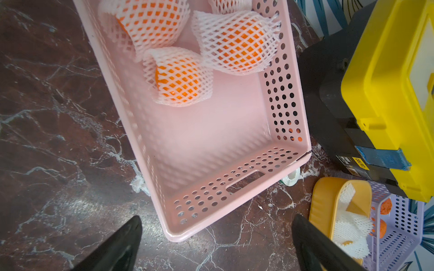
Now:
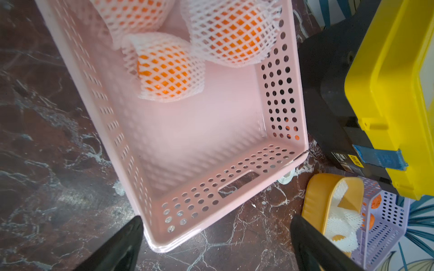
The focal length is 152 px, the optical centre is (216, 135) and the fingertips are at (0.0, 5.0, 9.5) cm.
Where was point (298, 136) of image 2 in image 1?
[301, 137]
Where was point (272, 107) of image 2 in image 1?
[275, 111]
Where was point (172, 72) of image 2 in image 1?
[185, 80]
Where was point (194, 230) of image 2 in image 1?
[204, 223]
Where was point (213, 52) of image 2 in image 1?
[220, 62]
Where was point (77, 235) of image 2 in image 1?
[98, 228]
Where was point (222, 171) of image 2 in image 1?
[229, 171]
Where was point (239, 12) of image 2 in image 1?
[243, 27]
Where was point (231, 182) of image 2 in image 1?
[238, 180]
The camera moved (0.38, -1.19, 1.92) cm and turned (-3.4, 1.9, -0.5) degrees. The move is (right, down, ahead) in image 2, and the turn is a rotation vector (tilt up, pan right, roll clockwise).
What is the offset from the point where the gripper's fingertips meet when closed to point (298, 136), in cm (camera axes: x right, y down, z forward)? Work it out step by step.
Same point in image 1: (301, 137)
Lens distortion: small
With the camera's turn undone = (301, 137) rotated by (3.4, -1.9, 0.5) degrees = (295, 129)
Shift in y = 129 - 136 = -7 px, too small to triangulate
Depth: about 25.6 cm
Right of the camera = (x - centre x) * depth / focal length = (298 - 216) * 25.6 / 152 = 13.8 cm
Down from the camera = (y - centre y) * depth / focal length = (136 - 135) * 25.6 / 152 = 0.2 cm
From the fingertips = (right, down, depth) - fingertips = (13.8, 0.2, 25.6) - (0.0, 5.0, 9.5) = (13.8, -4.8, 16.1) cm
Is that point where the fingertips would close? no
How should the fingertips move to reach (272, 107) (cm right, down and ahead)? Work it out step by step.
Same point in image 1: (275, 111)
Lens distortion: small
With the camera's turn undone = (275, 111) rotated by (3.4, -1.9, 0.5) degrees = (270, 103)
Shift in y = 103 - 107 = -4 px, too small to triangulate
Depth: about 27.4 cm
Right of the camera: about 10.0 cm
Down from the camera: about -4.7 cm
From the fingertips = (right, down, depth) - fingertips = (10.0, -4.7, 27.4) - (0.0, 5.0, 9.5) = (10.0, -9.7, 17.9) cm
Is that point where the fingertips would close? no
